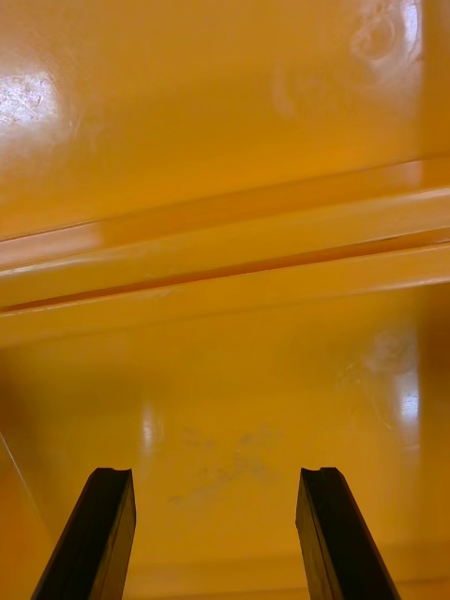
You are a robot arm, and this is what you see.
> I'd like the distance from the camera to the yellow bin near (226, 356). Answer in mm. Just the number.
223
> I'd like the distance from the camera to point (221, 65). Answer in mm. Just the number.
171
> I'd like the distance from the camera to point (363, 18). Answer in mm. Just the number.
163
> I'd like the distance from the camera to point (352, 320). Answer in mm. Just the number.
213
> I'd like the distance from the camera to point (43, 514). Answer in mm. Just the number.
272
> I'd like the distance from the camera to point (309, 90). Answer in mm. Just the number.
174
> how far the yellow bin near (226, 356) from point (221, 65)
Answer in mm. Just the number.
153
